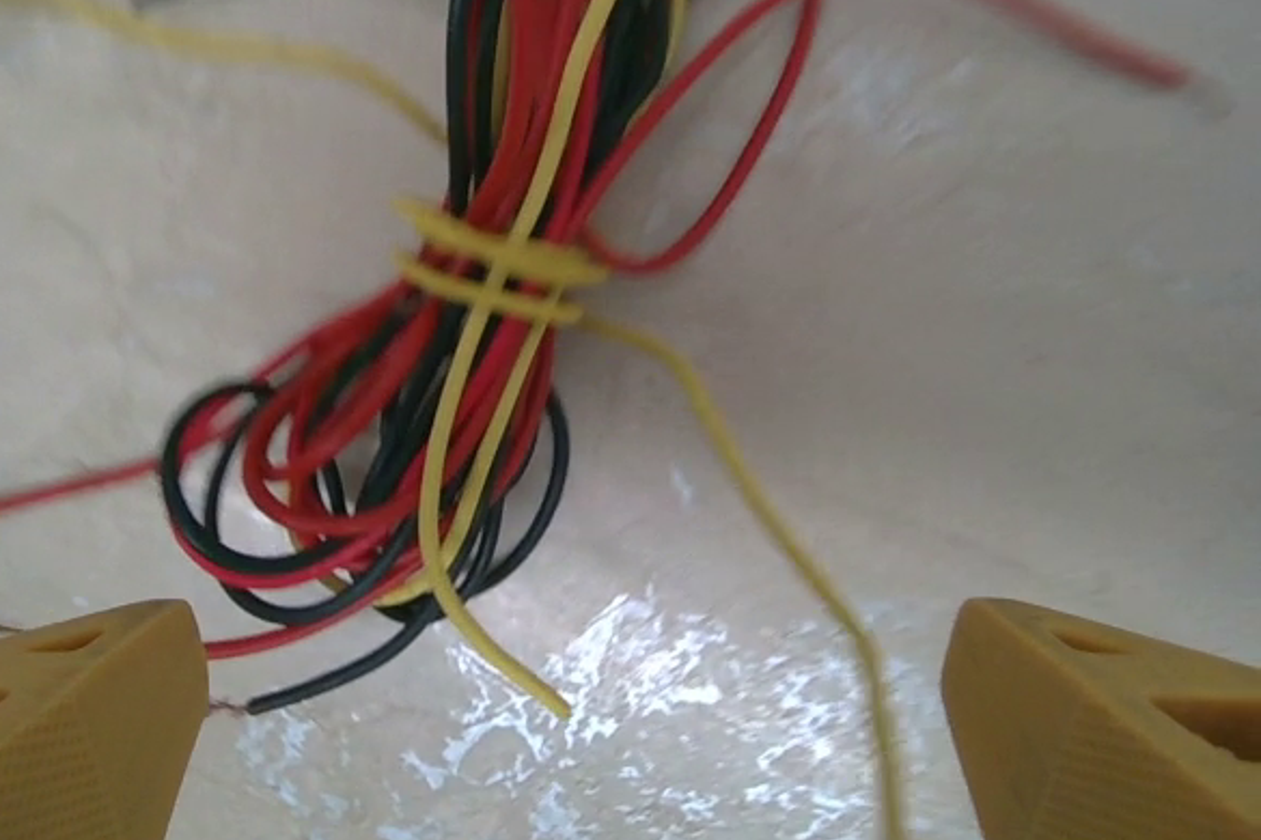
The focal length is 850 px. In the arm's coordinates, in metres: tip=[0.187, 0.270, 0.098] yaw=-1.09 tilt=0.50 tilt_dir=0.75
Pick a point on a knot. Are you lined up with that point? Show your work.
Knot: pixel (555, 268)
Where the gripper would land: (633, 504)
Offset right in the image: about -0.010 m
Offset up in the image: about 0.046 m
Image right, in the arm's axes = (cos(yaw), sin(yaw)) = (cos(-1.09), sin(-1.09)) = (0.462, -0.887)
Image up, in the arm's axes = (-sin(yaw), cos(yaw)) = (0.887, 0.462)
Move = offset right * image right + offset up * image up = -0.010 * (0.462, -0.887) + 0.046 * (0.887, 0.462) = (0.036, 0.030) m
New position = tip + move = (0.187, 0.270) + (0.036, 0.030) = (0.223, 0.300) m
Length of the move = sqrt(0.036^2 + 0.030^2) = 0.047 m
Lined up (within 0.02 m)? 0.047 >= 0.02, so no
